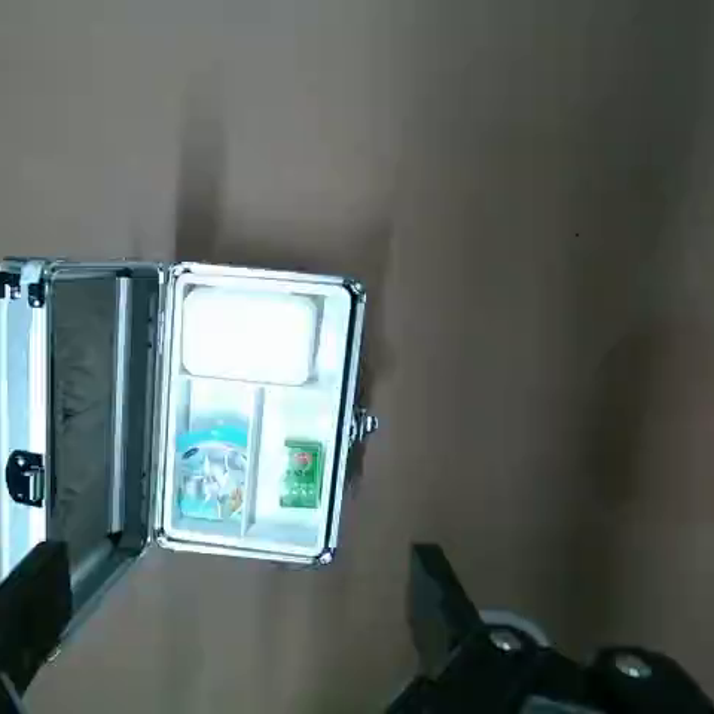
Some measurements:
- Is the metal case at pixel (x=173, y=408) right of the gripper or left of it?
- Left, as far as I can tell.
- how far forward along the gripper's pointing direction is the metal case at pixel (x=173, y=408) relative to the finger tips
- 34.5 centimetres more.
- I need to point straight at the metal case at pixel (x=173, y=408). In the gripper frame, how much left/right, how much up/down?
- Move 8.5 centimetres left and 3.1 centimetres down.
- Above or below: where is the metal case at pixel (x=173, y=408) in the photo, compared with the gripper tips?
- In the photo, the metal case at pixel (x=173, y=408) is above the gripper tips.
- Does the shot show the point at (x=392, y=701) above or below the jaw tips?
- In the shot, the point at (x=392, y=701) is below the jaw tips.
